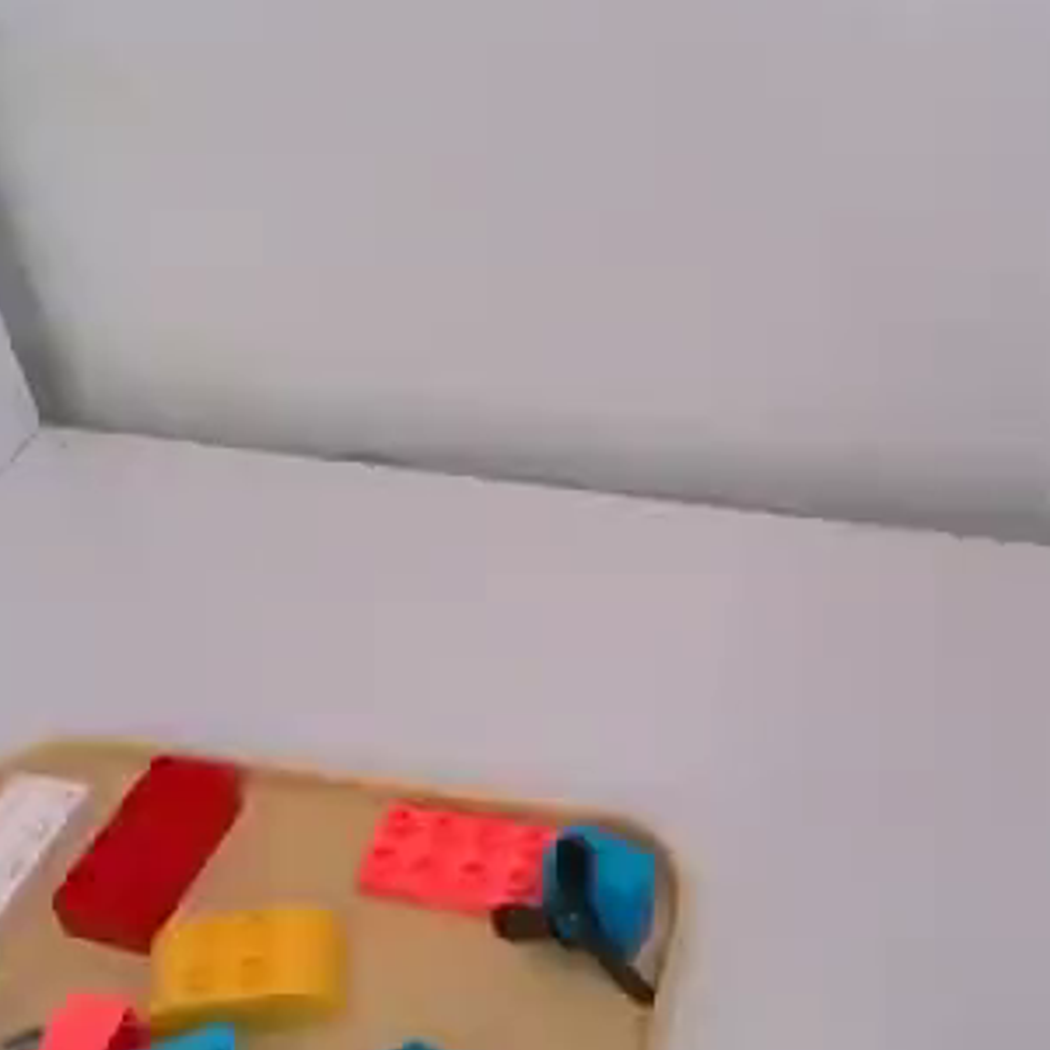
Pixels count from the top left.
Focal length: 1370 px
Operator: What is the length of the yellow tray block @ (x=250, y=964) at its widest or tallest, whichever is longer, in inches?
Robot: 2.3 in
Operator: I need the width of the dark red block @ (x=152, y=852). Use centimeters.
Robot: 3.4 cm
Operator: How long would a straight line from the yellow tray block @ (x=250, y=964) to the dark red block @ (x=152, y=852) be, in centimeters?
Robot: 6.3 cm
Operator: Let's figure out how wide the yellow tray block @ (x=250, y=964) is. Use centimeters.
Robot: 3.3 cm
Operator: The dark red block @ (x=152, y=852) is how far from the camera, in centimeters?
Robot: 46.0 cm
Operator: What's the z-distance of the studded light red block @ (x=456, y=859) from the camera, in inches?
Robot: 18.1 in
